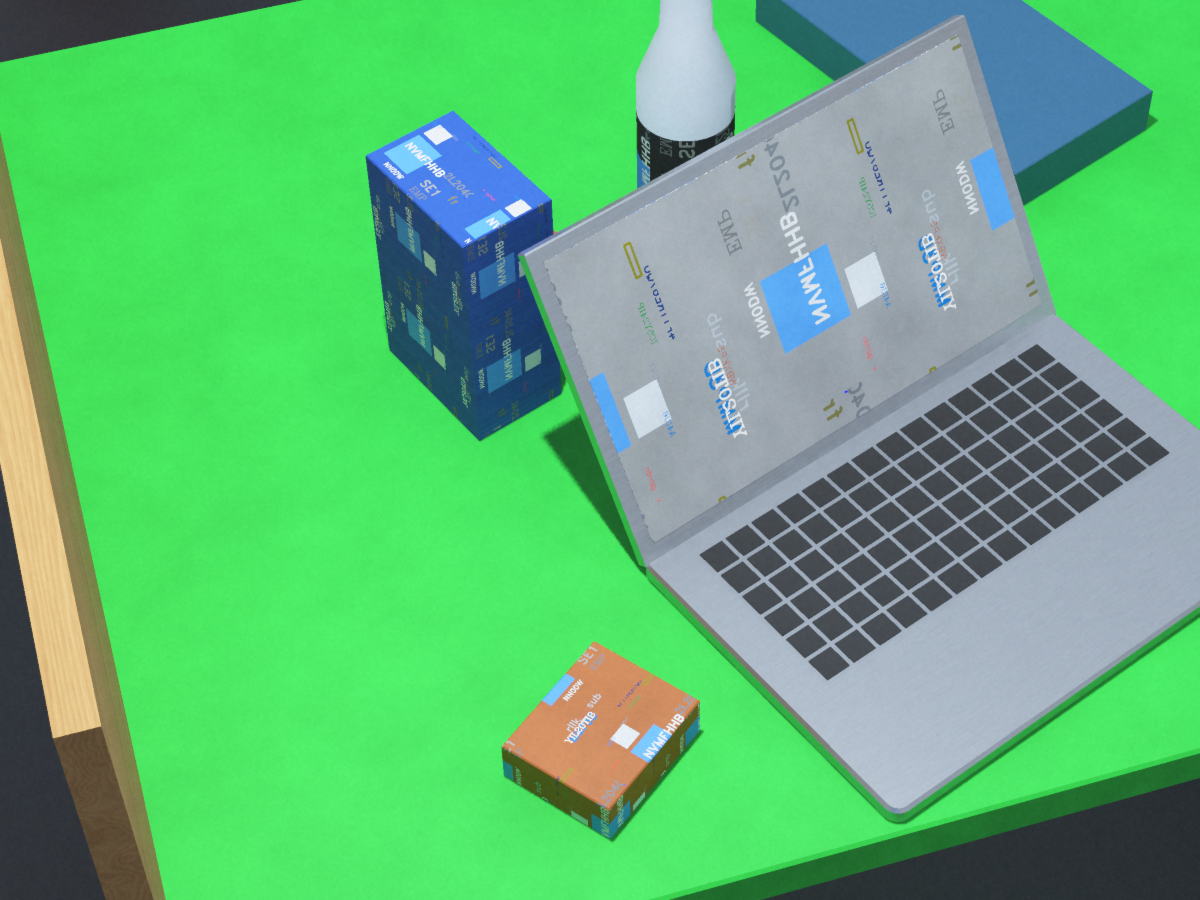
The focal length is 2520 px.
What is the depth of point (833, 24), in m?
1.695
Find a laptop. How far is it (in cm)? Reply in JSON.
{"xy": [874, 426], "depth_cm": 149.1}
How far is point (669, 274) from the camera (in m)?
1.403
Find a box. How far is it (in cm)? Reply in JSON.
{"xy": [601, 739], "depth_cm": 133.0}
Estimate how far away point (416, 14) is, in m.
1.767
